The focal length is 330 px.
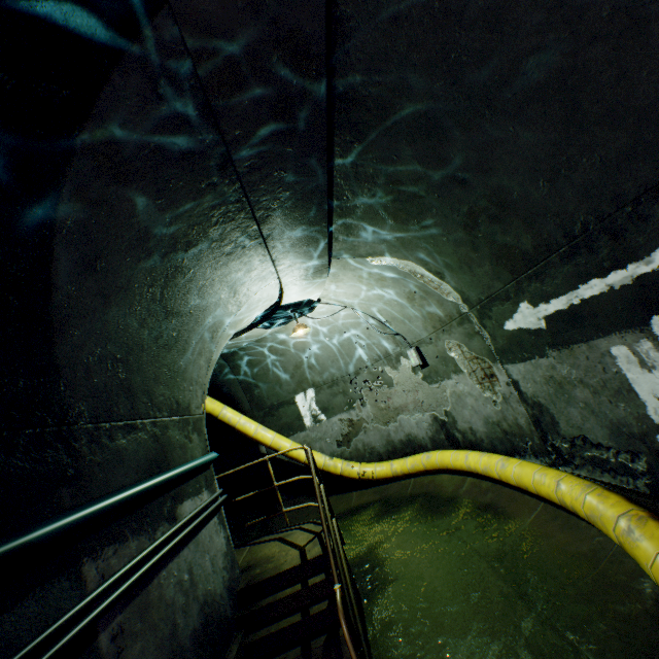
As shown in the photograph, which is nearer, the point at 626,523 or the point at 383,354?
the point at 626,523

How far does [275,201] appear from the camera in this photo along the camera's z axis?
330cm

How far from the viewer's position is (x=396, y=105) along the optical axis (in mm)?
2637

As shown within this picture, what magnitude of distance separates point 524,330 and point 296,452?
614cm

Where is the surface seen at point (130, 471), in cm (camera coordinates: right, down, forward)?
(-177, 126, 293)

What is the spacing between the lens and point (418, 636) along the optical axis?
12.0ft

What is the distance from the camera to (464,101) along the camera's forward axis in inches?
98.3

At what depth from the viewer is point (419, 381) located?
755 cm

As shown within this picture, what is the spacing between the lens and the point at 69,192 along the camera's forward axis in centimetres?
198

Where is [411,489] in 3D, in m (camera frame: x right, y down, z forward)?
(1.86, 3.63, 7.48)

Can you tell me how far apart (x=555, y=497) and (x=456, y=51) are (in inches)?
186

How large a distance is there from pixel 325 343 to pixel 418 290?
3.44m

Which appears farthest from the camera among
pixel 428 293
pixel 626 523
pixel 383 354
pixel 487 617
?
pixel 383 354

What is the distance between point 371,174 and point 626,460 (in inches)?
157

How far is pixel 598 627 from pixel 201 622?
3578 mm

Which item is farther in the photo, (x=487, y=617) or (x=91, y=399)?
(x=487, y=617)

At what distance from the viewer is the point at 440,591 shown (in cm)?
422

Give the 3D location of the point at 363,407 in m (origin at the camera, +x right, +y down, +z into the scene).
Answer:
(0.92, 2.08, 8.82)

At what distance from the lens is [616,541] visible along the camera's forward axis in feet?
10.2

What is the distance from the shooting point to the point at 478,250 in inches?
157

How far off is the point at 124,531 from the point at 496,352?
495cm

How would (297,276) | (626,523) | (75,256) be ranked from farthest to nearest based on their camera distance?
(297,276) > (626,523) > (75,256)
